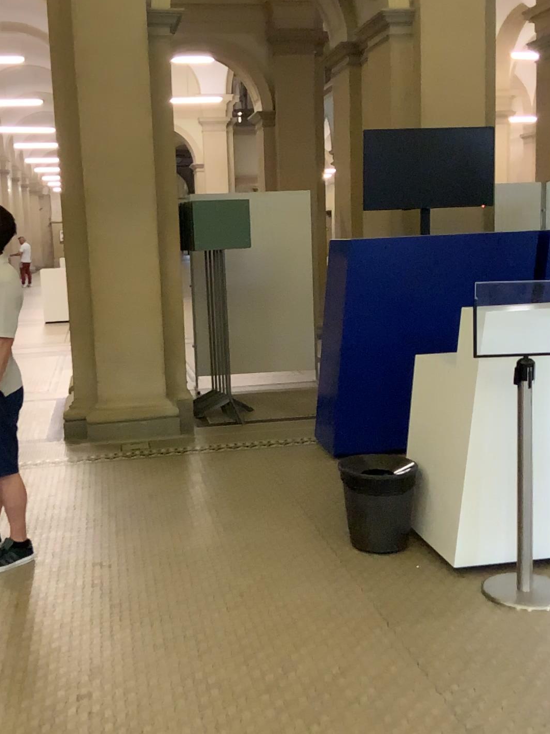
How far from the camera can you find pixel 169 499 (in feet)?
15.7

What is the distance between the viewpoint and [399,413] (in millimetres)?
4199

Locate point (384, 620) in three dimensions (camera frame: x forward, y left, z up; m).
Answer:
(3.26, -0.42, -0.99)

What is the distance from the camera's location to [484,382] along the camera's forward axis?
3531mm

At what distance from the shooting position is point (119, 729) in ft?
8.48

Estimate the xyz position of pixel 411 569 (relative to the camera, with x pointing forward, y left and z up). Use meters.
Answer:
(3.75, -0.61, -0.91)

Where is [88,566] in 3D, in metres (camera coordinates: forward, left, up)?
(3.85, 0.87, -0.93)

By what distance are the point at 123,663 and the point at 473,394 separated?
176cm

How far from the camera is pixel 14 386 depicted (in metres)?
3.84

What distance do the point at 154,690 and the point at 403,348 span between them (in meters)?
2.05

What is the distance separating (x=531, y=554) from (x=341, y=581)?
884 mm

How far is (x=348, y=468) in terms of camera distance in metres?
4.15

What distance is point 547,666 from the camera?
2.91 meters

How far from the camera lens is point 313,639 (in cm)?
311

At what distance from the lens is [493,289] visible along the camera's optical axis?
3.47 metres
